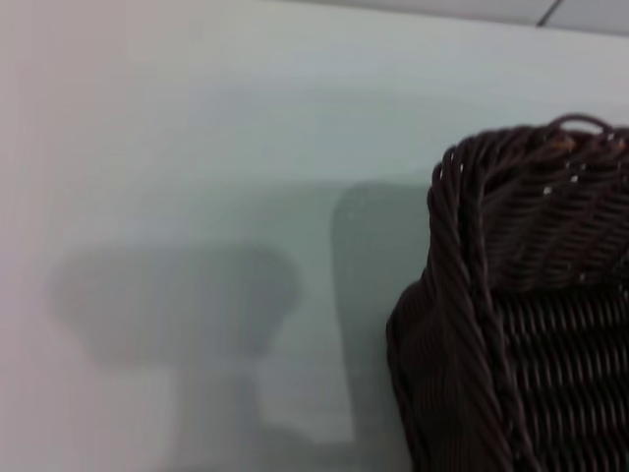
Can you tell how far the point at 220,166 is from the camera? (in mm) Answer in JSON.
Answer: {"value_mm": 302}
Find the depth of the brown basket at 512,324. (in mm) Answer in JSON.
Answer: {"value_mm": 286}
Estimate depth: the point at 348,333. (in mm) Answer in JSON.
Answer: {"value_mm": 276}
